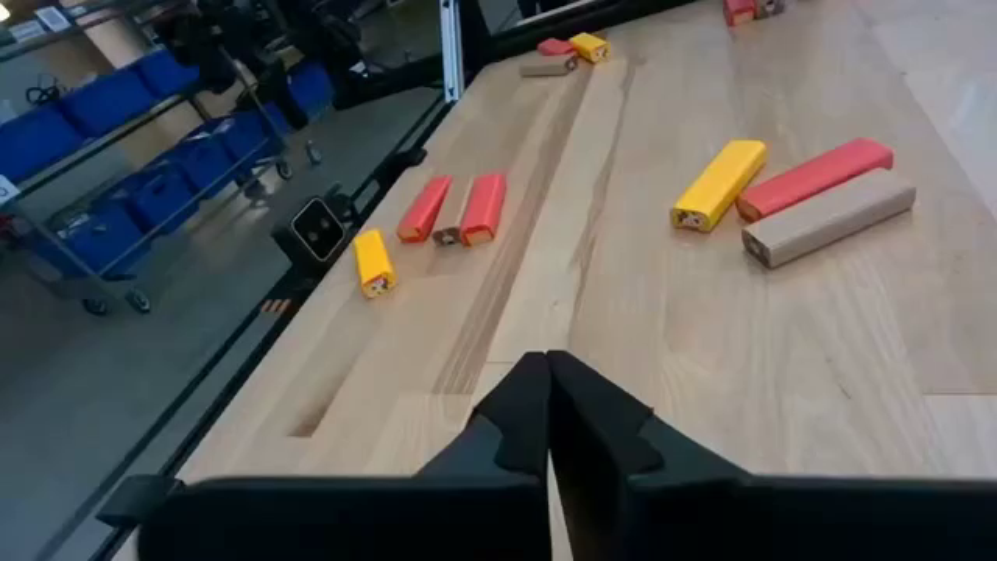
Does moving the red block located at (863, 155) a short way to the left in the image take it farther from the yellow block located at (708, 197)?
Answer:
no
If the yellow block located at (708, 197) and the red block located at (863, 155) traded places, would the red block located at (863, 155) then be on the left or right of the yellow block located at (708, 197) in the photo?
Answer:
left
